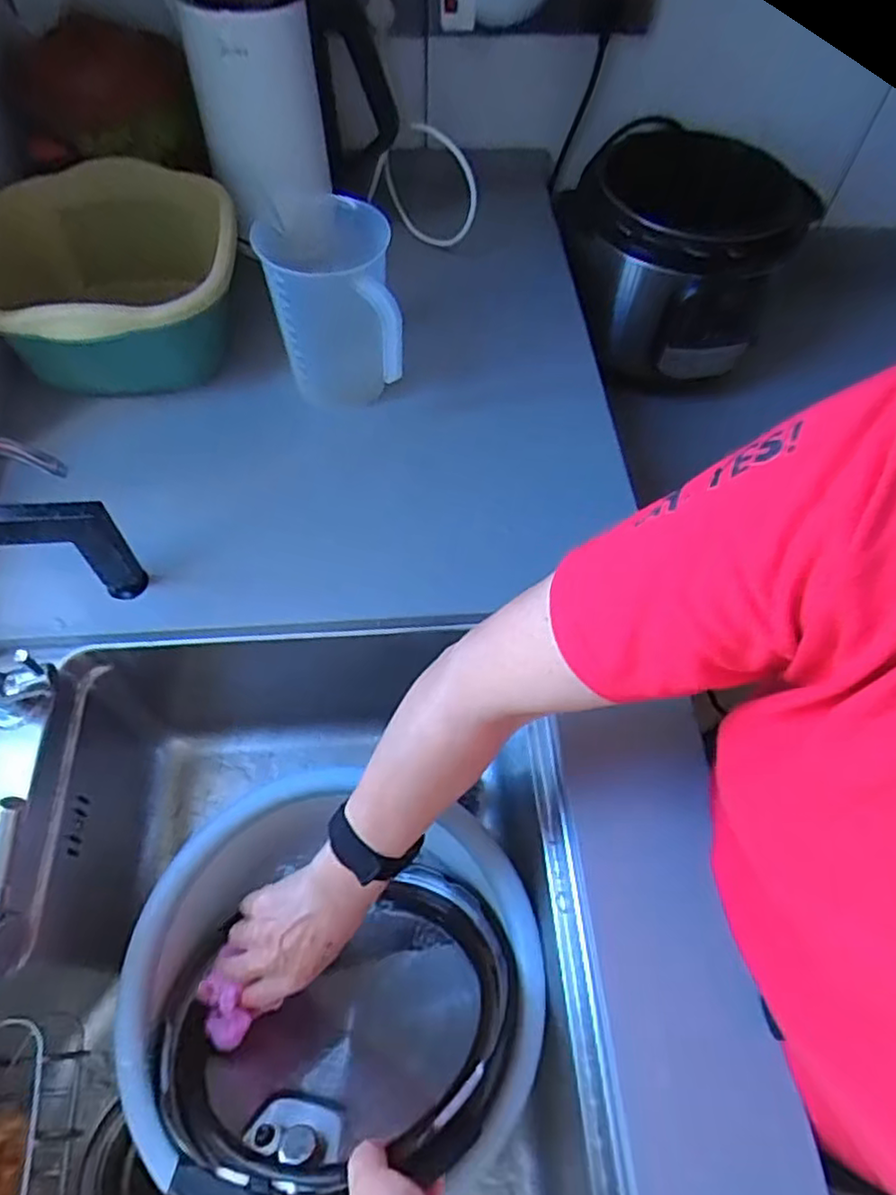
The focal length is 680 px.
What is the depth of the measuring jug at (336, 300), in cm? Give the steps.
Endpoints: (305, 197), (372, 402)
Physical span ≈ 20.6 cm
Span in the image = sqrt((372 - 305)^2 + (402 - 197)^2) = 216 px
Distance = focal length * physical span / span in the image = 680 * 20.6 / 216 = 64.9 cm
